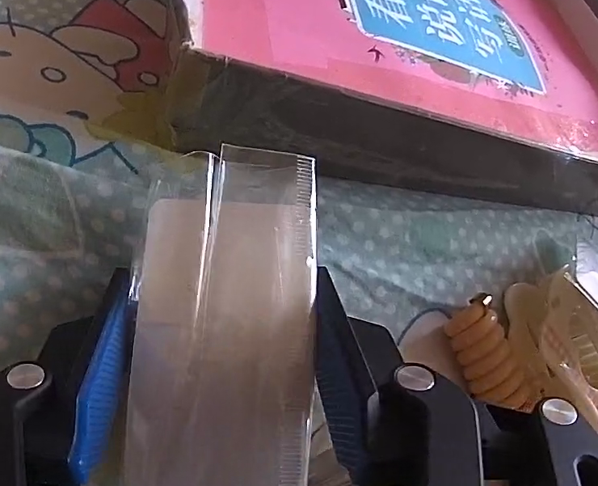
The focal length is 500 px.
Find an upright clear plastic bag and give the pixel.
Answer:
[226, 376]

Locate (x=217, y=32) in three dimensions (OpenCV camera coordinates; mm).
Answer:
(-28, -76, 168)

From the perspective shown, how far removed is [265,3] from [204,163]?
9.3 centimetres

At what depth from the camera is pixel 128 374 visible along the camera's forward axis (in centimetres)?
10.4

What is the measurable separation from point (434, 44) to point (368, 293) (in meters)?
0.14

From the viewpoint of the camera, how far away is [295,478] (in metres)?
0.10

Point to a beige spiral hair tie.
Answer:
(489,361)

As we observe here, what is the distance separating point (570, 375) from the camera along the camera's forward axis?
0.14m

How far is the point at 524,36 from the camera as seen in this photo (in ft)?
0.86

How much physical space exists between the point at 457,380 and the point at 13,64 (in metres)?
0.17

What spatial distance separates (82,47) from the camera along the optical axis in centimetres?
14.7

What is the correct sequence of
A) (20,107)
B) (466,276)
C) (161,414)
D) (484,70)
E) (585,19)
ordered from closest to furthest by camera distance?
(161,414)
(20,107)
(466,276)
(484,70)
(585,19)

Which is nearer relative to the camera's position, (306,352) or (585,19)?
(306,352)

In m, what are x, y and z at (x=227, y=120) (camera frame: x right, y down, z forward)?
(-0.018, -0.032, 0.125)

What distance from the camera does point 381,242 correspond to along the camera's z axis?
15.0 cm

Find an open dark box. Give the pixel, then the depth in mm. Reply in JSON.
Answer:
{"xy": [380, 150], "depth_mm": 140}

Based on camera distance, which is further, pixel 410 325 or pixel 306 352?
pixel 410 325

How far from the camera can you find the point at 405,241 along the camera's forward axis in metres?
0.15

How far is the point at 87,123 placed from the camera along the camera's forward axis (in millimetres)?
126
